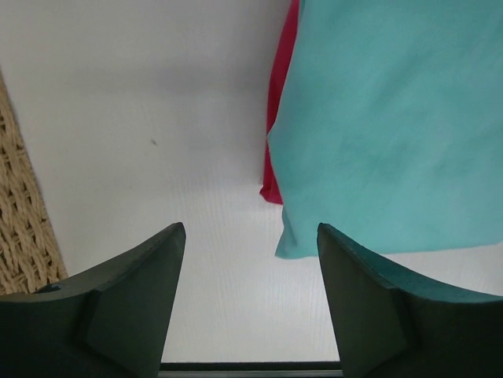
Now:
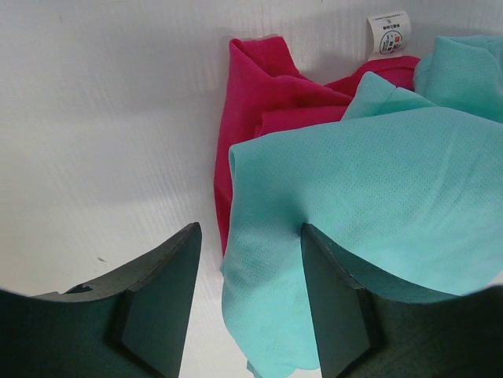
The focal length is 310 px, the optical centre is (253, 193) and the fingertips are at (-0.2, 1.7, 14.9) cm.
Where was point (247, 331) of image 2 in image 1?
[292, 164]
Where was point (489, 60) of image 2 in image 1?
out of view
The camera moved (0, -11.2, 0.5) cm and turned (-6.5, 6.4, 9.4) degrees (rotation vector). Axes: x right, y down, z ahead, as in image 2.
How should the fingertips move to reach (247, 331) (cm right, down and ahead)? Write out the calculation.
Match in image 1: (292, 164)
Lens distortion: small
Without the rotation = (292, 164) rotated by (6.5, -6.4, -9.4) degrees = (249, 125)
Disparity in y = 125 − 331 = -206 px
Pixels from centre = 125 − 193 = -68 px
Depth = (focal length × move down − pixels from centre × move ahead) / disparity = (310 × (-11.2) − (-68) × 0.5) / (-206) = (-3472 − (-34)) / (-206) = -3438 / (-206) = 16.7 cm
Right of the camera = (x − centre x) × depth / focal length = (247 − 253) × 16.7 / 310 = -0.3 cm
Down from the camera = (y − centre y) × depth / focal length = (331 − 193) × 16.7 / 310 = 7.4 cm
Offset = (right, down, depth) − fingertips = (-0.3, 7.4, 16.7) − (-0.2, 1.7, 14.9) = (-0.1, 5.7, 1.8) cm
Between the fingers? no
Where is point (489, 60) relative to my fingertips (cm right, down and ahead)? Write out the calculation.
Match in image 1: out of view, so can't triangulate
Estimated depth ≈ 15.7 cm
Right of the camera ≈ 12.1 cm
Down from the camera ≈ -6.9 cm
Offset = (right, down, depth) − fingertips = (12.1, -6.9, 15.7) − (-0.2, 1.7, 14.9) = (12.3, -8.6, 0.8) cm
Between the fingers? no
